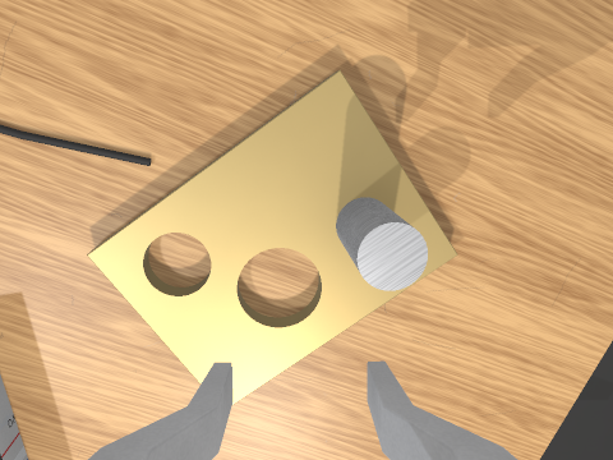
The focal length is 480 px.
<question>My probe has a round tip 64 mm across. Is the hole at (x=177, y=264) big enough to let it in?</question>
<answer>No.</answer>
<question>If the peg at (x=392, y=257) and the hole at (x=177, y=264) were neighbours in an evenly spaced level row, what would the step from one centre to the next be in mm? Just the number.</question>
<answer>101</answer>
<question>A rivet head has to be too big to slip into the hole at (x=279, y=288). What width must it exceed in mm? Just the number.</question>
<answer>46</answer>
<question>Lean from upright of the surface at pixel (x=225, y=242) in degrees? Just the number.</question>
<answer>90</answer>
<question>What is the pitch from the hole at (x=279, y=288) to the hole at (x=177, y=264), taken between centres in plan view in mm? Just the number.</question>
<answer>56</answer>
